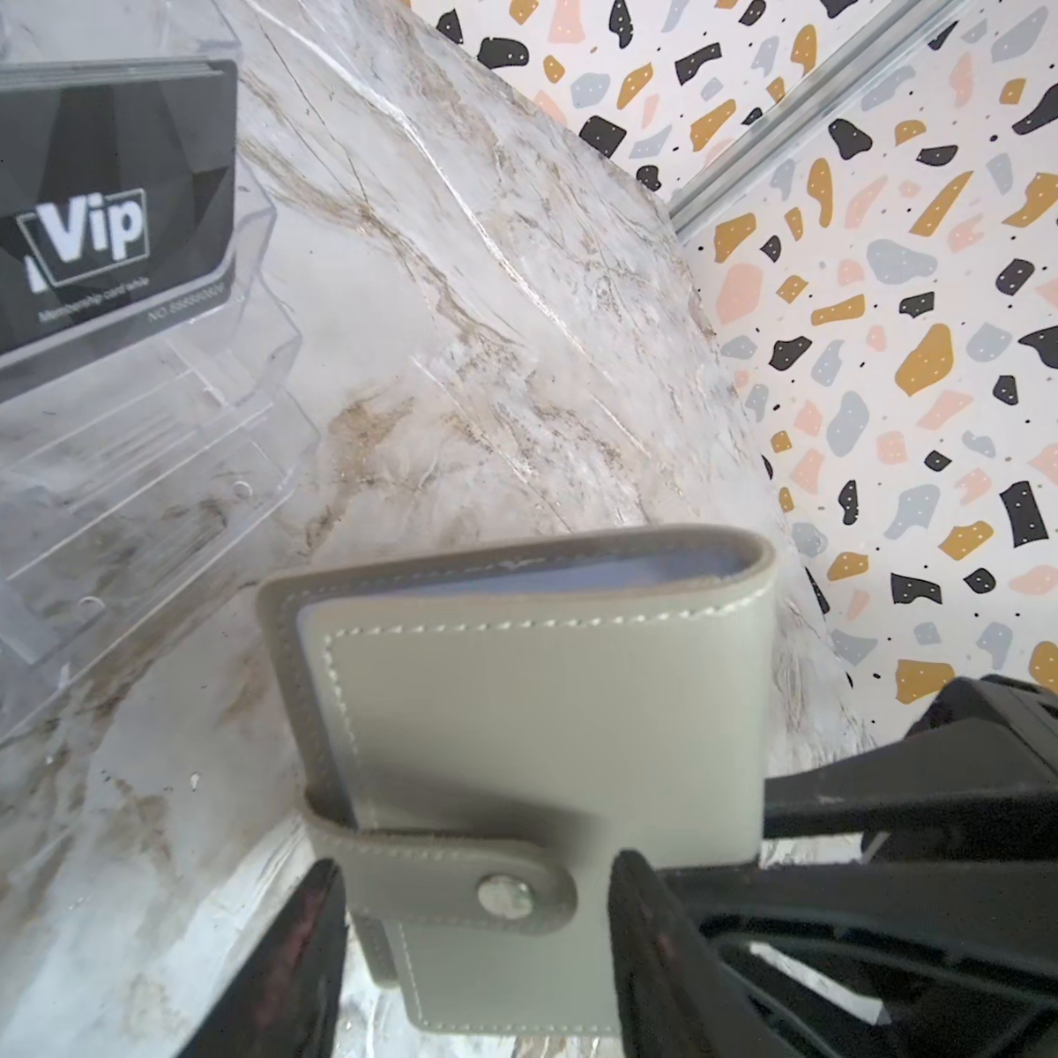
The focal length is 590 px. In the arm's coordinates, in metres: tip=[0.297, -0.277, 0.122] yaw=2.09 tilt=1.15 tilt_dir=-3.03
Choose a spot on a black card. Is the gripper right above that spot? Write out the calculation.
Black card: at (14, 200)
Going straight down, the gripper lands at: (447, 887)
Error right in the picture ~ -0.092 m
Error up in the picture ~ 0.105 m
Picture right, in the arm's axes = (cos(yaw), sin(yaw)) = (cos(2.09), sin(2.09)) = (-0.496, 0.868)
Picture up, in the arm's axes = (-sin(yaw), cos(yaw)) = (-0.868, -0.496)
Move = error right * picture right + error up * picture up = -0.092 * (-0.496, 0.868) + 0.105 * (-0.868, -0.496) = (-0.046, -0.132) m
Goal = tip + move = (0.297, -0.277) + (-0.046, -0.132) = (0.251, -0.409) m
Distance to move = sqrt((-0.046)**2 + (-0.132)**2) = 0.140 m
Lined up (within 0.02 m)? 0.140 >= 0.02, so no
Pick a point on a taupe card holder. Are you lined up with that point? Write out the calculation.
Taupe card holder: at (531, 696)
Going straight down, the gripper lands at: (447, 887)
Error right in the picture ~ -0.007 m (measured in the arm's xy plane; from this camera angle, the point appears right of the landing spot)
Error up in the picture ~ 0.024 m
Picture right, in the arm's axes = (cos(yaw), sin(yaw)) = (cos(2.09), sin(2.09)) = (-0.496, 0.868)
Picture up, in the arm's axes = (-sin(yaw), cos(yaw)) = (-0.868, -0.496)
Move = error right * picture right + error up * picture up = -0.007 * (-0.496, 0.868) + 0.024 * (-0.868, -0.496) = (-0.017, -0.018) m
Goal = tip + move = (0.297, -0.277) + (-0.017, -0.018) = (0.280, -0.295) m
Distance to move = sqrt((-0.017)**2 + (-0.018)**2) = 0.025 m
Lined up (within 0.02 m)? 0.025 >= 0.02, so no
